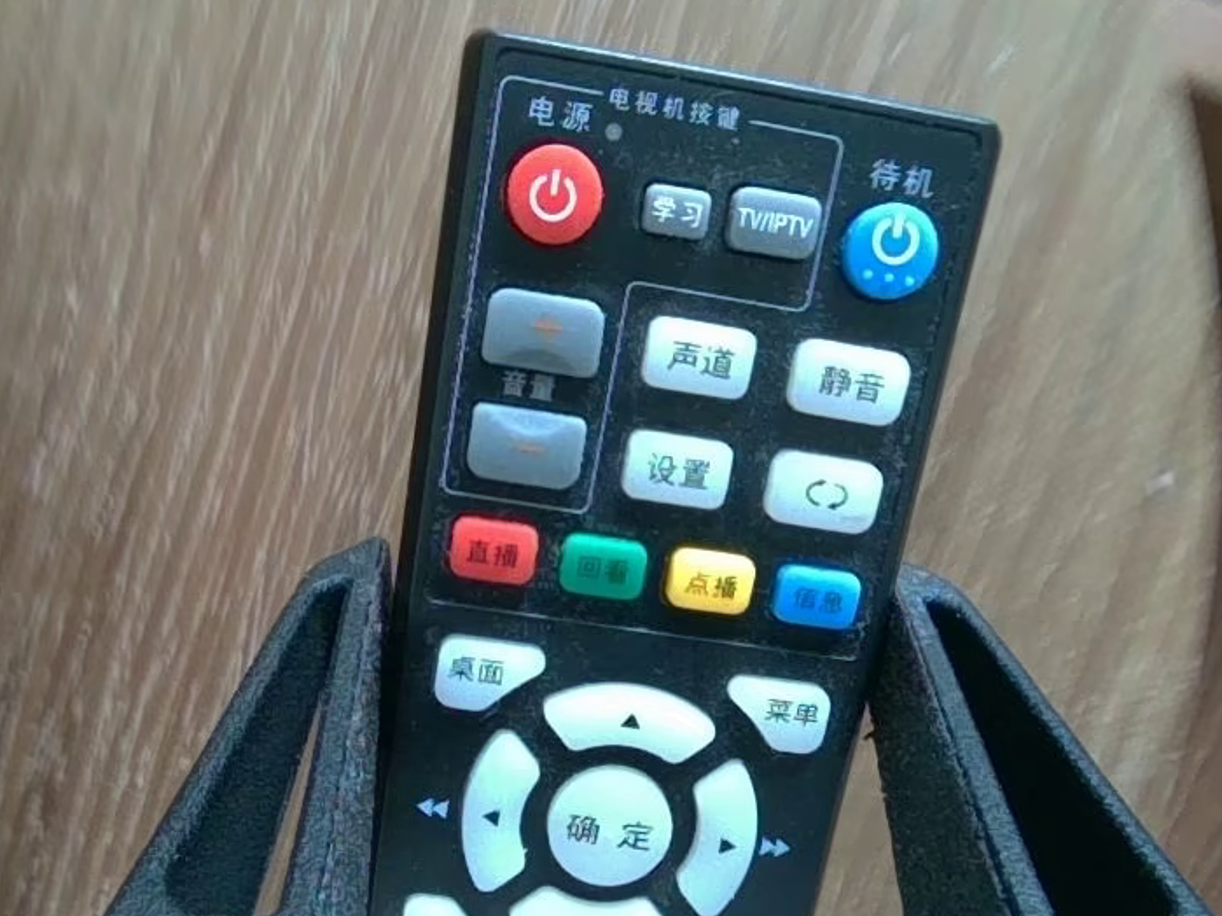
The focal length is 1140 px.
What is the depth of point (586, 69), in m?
0.106
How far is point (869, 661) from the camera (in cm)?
11.6
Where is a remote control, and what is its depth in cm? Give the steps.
Position in the image: (710, 228)
Opposite edges: (393, 603), (865, 689)
Size in the image = sqrt((865 - 393)**2 + (689 - 603)**2) = 480 px
Physical size ~ 4.9 cm
Distance = focal length * physical size / size in the image = 1140 * 4.9 / 480 = 11.6 cm
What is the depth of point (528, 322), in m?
0.111
